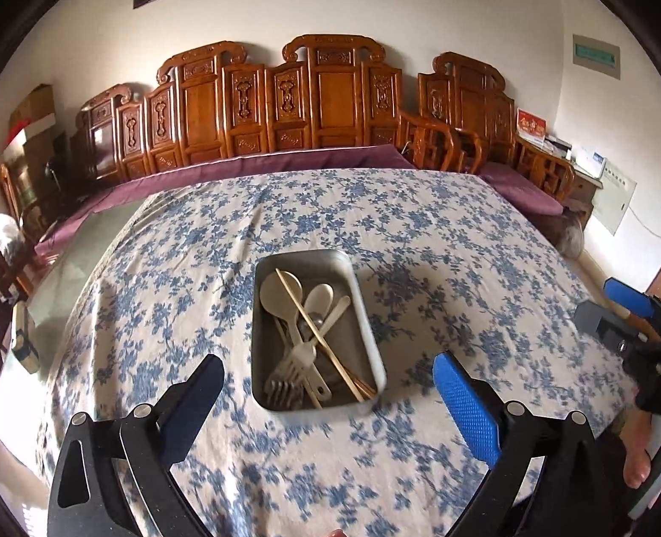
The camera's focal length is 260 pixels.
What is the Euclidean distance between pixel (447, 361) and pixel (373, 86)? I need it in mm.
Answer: about 1421mm
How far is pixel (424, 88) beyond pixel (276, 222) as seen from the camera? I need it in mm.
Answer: about 616mm
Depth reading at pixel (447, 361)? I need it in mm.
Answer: about 99mm
